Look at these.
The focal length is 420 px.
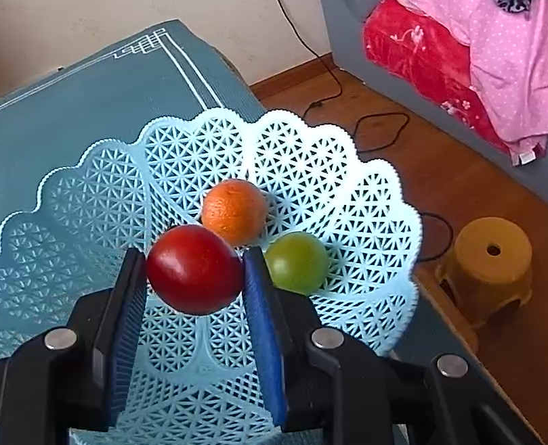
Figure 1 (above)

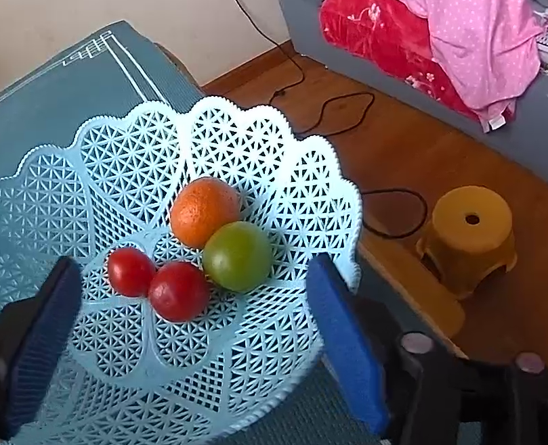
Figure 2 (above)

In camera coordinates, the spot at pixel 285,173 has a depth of 216 millimetres.
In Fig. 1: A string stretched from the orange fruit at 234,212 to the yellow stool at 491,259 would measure 804 millimetres.
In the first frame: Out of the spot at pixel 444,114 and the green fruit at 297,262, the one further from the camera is the spot at pixel 444,114.
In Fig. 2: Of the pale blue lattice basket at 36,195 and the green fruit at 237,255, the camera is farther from the pale blue lattice basket.
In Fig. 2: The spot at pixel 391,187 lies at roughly 1173 millimetres from the camera.
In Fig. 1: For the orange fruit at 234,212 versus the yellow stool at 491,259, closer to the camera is the orange fruit.
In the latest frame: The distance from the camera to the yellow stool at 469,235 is 840 millimetres.
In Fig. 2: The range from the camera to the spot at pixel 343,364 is 94 millimetres.
